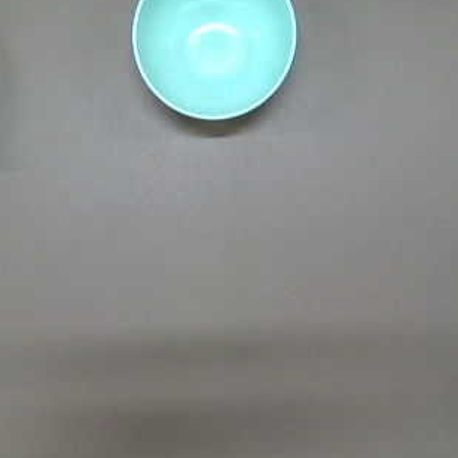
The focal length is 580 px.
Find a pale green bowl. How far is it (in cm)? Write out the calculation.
Position in the image: (213, 26)
Opposite edges: (133, 34), (295, 34)
Apparent size = 295 − 133 = 162 px
True size ≈ 13.6 cm
Distance = focal length × true size / apparent size = 580 × 13.6 / 162 = 48.7 cm
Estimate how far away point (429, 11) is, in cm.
51.7
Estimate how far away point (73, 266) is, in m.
0.549
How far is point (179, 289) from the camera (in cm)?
55.1
